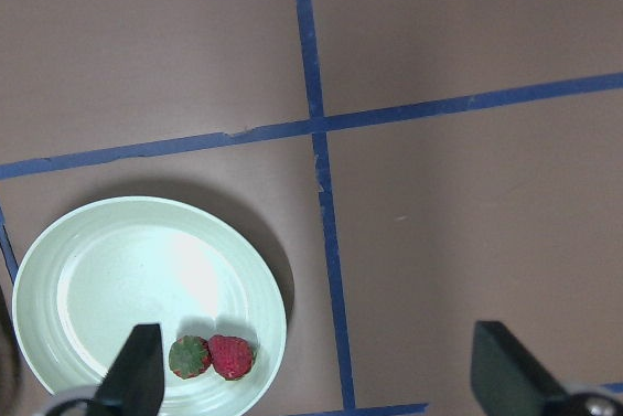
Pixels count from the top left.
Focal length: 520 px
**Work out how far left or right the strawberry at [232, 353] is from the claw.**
left by 49 mm

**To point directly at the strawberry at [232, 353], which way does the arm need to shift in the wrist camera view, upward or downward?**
down

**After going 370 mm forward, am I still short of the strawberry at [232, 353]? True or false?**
false

